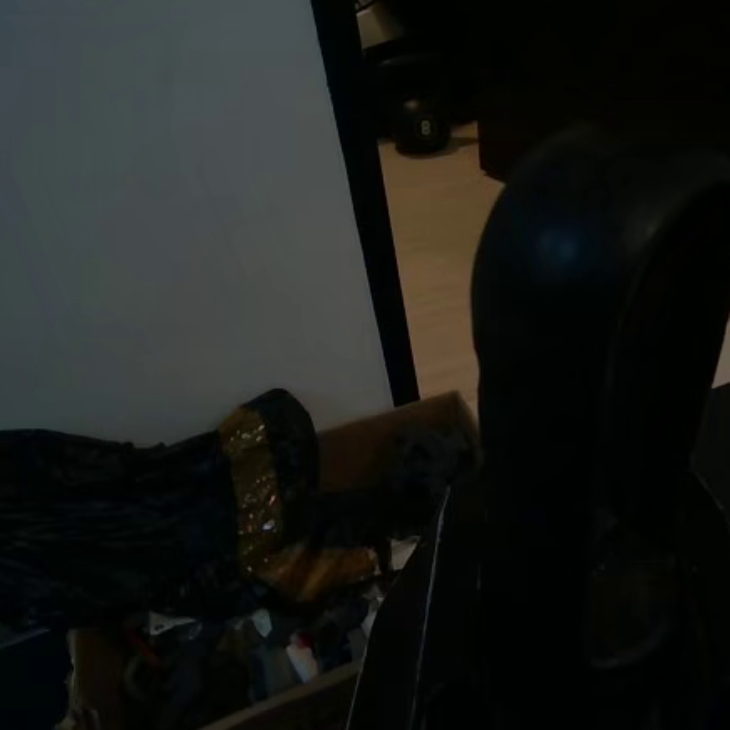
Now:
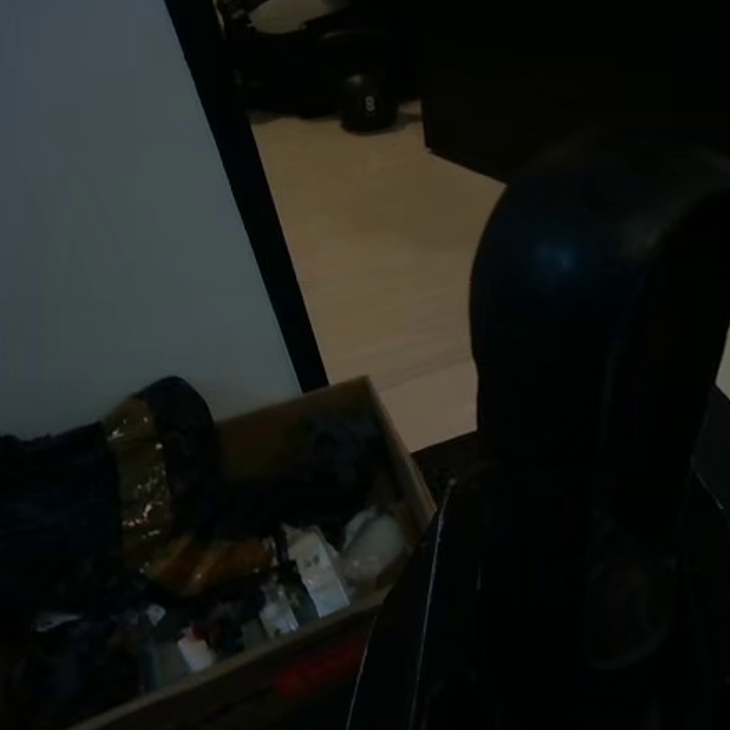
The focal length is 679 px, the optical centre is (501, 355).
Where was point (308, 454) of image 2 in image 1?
[401, 467]
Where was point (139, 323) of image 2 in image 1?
[254, 336]
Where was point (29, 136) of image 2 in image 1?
[179, 155]
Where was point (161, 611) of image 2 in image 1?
[266, 618]
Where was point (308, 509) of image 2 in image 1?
[399, 520]
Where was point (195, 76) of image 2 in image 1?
[331, 99]
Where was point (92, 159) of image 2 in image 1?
[231, 177]
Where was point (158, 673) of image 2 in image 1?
[270, 680]
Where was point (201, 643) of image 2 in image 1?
[307, 651]
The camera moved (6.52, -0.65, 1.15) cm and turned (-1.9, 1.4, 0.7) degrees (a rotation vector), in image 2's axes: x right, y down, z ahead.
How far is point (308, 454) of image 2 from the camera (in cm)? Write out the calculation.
Match in image 1: (401, 467)
Lens distortion: small
Corrected for the turn = (401, 467) rotated by (1.9, -1.4, -0.7) degrees = (386, 446)
Shift in x = 386 - 308 = 78 px
Pixels from centre = 386 - 501 = -115 px
Depth = (focal length * move right - pixels from centre * move ahead) / shift = (679 * 6.52 - (-115) * 1.15) / 78 = (4427.08 - (-132.25)) / 78 = 4559.33 / 78 = 58.5 cm
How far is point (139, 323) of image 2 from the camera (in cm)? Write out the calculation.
Match in image 1: (254, 336)
Lens distortion: small
Corrected for the turn = (254, 336) rotated by (1.9, -1.4, -0.7) degrees = (234, 316)
Shift in x = 234 - 139 = 95 px
Pixels from centre = 234 - 501 = -267 px
Depth = (focal length * move right - pixels from centre * move ahead) / shift = (679 * 6.52 - (-267) * 1.15) / 95 = (4427.08 - (-307.05)) / 95 = 4734.13 / 95 = 49.8 cm
